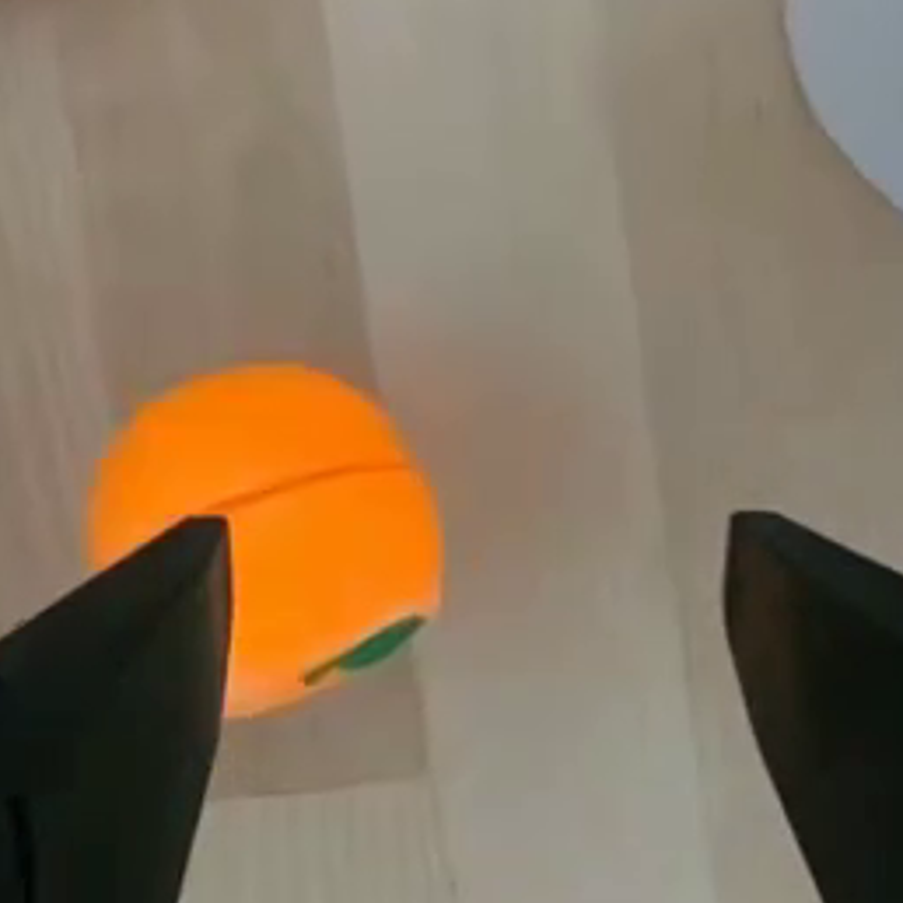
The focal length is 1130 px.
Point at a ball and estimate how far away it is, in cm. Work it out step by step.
Location: (267, 537)
Opposite edges: (180, 382), (342, 665)
Apparent size = √((342 − 180)² + (665 − 382)²) = 326 px
Physical size ≈ 4.9 cm
Depth = focal length × physical size ÷ apparent size = 1130 × 4.9 ÷ 326 = 17.0 cm
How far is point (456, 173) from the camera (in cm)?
19.7
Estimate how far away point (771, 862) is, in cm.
19.4
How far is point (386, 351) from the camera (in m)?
0.20
